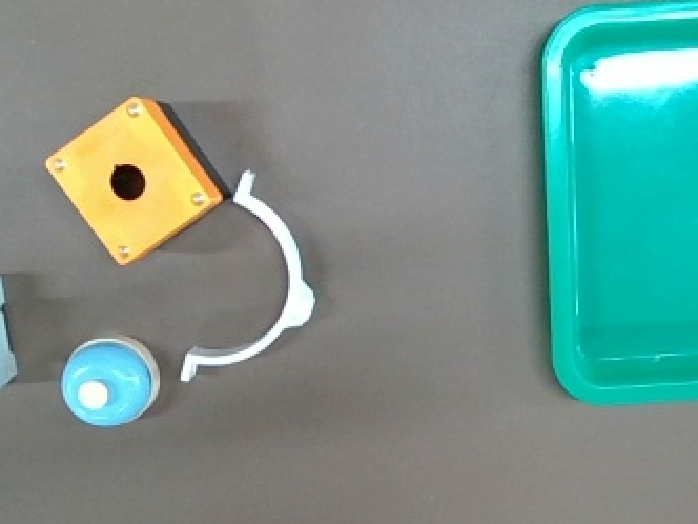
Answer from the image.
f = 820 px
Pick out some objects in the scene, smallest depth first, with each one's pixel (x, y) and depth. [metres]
- yellow box: [137, 179]; 0.506 m
- blue round button: [112, 381]; 0.548 m
- white curved plastic part: [299, 306]; 0.557 m

